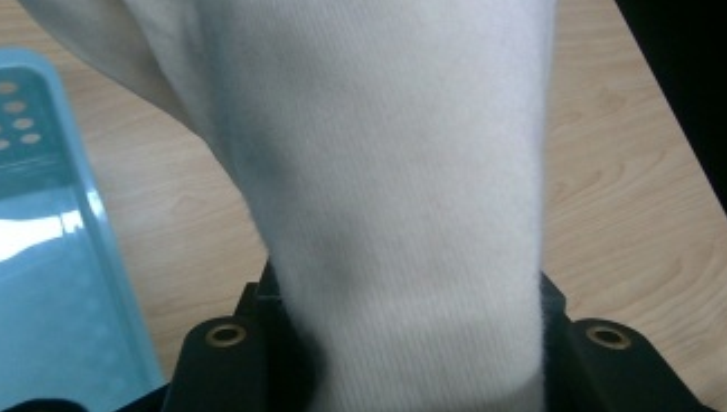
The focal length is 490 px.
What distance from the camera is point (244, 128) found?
0.234 feet

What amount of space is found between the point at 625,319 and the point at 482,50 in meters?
0.409

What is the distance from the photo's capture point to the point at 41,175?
270 mm

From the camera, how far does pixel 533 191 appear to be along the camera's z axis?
0.227 feet

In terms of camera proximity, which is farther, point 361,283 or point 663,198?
point 663,198

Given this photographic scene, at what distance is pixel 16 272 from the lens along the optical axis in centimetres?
25.1

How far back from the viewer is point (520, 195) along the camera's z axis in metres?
0.067

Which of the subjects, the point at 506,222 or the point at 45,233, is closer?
the point at 506,222

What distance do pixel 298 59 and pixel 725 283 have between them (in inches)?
21.06

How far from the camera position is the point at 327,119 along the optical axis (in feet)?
0.214

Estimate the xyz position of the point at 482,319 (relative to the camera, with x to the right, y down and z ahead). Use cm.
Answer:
(1.6, 1.5, 6.4)

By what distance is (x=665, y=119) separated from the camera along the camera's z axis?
1.664 feet

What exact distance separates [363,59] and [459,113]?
1.4 centimetres

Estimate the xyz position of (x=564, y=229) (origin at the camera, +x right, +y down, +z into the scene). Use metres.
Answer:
(0.166, 0.020, 0.410)

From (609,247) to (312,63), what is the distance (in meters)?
0.422

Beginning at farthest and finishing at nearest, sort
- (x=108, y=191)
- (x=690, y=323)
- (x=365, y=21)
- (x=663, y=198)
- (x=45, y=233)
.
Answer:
1. (x=663, y=198)
2. (x=690, y=323)
3. (x=108, y=191)
4. (x=45, y=233)
5. (x=365, y=21)

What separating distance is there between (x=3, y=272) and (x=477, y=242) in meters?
0.280

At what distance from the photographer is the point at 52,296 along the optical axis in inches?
10.00

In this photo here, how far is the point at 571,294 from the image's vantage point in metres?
0.391

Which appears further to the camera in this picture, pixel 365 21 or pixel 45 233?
pixel 45 233

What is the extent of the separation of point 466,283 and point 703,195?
535 mm

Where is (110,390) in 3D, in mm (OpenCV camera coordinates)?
(-135, 99, 250)

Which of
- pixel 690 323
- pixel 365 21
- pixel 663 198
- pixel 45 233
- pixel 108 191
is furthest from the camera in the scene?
pixel 663 198
